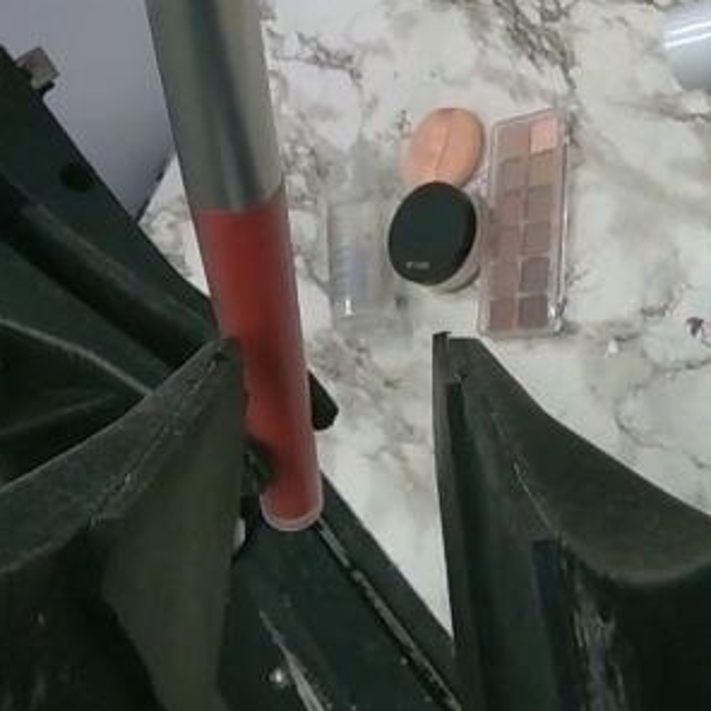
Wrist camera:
Is there more horizontal room between the eyeshadow palette and the right edge of the photo than between it and the left edge?
No.
Pushing the eyeshadow palette from its left side in the image, would it travel toward the edge or the middle of the photo?
The edge.
